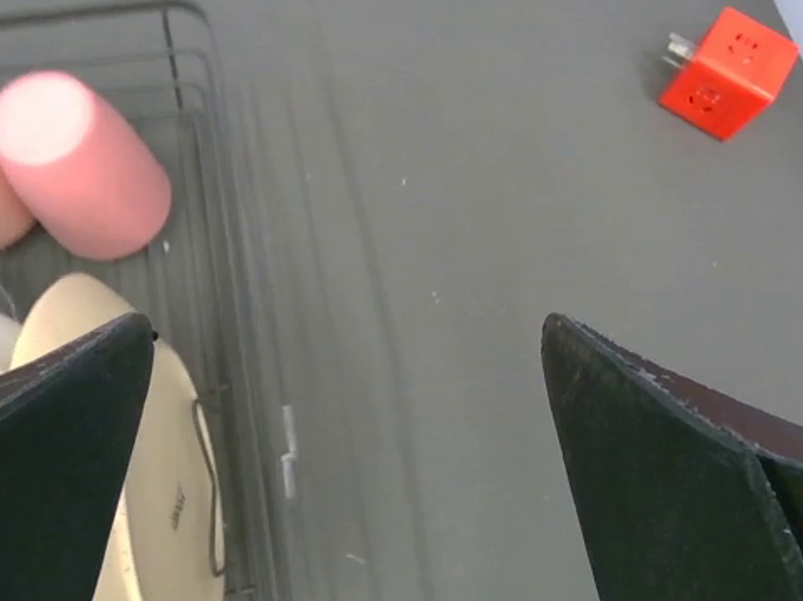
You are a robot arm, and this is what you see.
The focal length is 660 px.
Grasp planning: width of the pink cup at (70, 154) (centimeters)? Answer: 6.5 cm
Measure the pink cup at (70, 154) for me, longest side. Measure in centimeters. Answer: 11.7 cm
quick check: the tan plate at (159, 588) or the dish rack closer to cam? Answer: the tan plate
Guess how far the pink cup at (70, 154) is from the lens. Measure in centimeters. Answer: 31.6 cm
